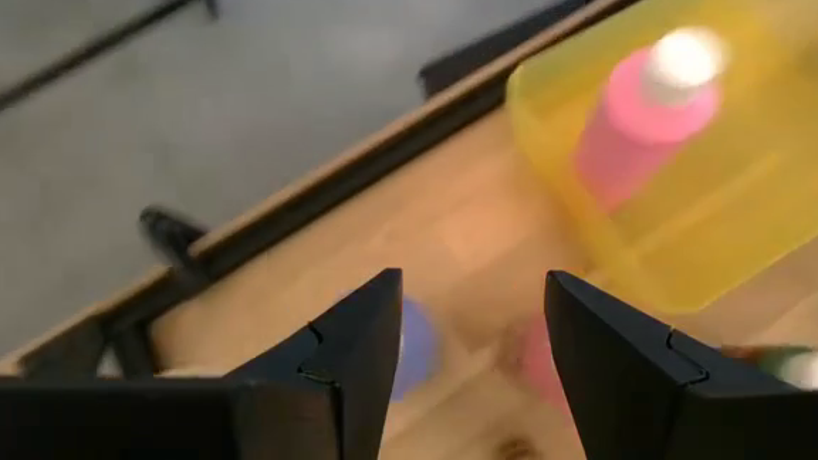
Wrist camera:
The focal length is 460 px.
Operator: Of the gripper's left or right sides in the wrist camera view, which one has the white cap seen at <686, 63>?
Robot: right
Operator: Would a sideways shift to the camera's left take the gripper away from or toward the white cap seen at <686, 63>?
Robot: away from
